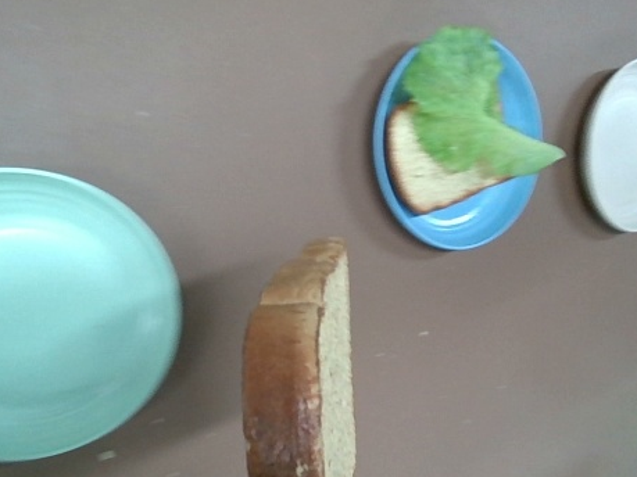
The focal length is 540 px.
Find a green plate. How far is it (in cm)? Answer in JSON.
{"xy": [29, 293], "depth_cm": 37.4}
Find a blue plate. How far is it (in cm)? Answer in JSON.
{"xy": [471, 223], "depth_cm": 54.2}
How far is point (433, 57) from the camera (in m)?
0.461
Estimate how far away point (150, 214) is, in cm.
40.8
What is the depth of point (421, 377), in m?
0.563
